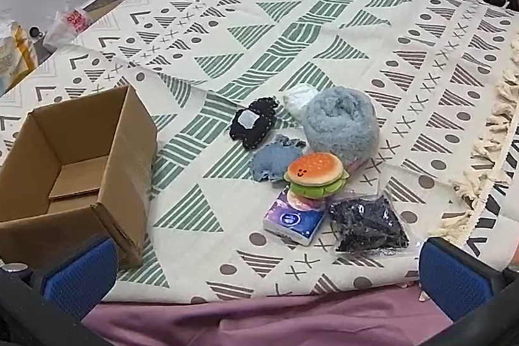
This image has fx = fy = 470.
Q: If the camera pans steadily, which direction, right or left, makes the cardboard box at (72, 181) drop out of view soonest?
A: right
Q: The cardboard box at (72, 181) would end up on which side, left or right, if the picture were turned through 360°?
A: left
